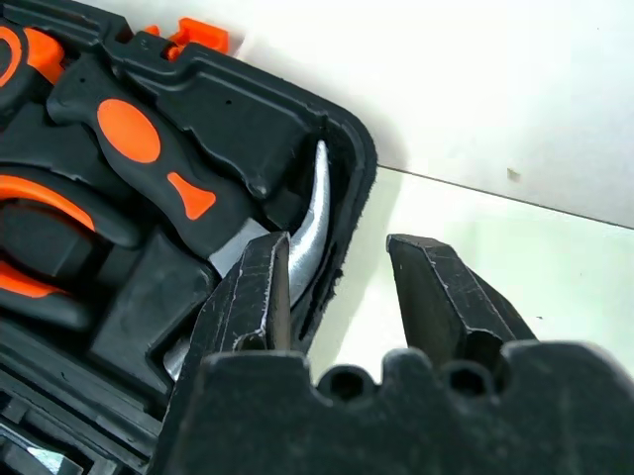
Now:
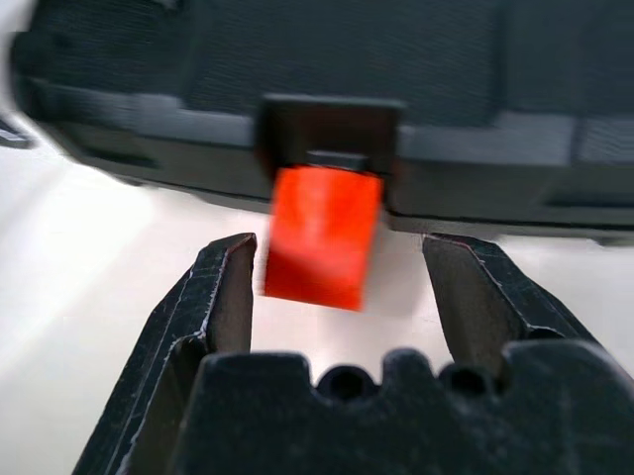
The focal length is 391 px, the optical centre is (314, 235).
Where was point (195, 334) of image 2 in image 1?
on the gripper
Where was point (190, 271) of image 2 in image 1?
on the gripper
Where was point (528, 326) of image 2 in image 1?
on the gripper
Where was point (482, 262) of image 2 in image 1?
on the gripper
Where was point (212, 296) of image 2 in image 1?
on the gripper
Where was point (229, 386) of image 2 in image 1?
on the gripper
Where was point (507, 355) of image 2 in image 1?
on the gripper
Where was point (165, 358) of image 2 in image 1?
on the gripper
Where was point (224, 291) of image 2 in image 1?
on the gripper
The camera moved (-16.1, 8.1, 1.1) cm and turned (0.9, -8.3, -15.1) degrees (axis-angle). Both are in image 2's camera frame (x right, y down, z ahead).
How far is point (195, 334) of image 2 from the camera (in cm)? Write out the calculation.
Same point in image 1: it moves with the camera, so can't triangulate
Estimated depth ≈ 6.3 cm
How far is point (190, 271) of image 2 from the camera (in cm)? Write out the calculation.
Same point in image 1: it moves with the camera, so can't triangulate
Estimated depth ≈ 7.8 cm
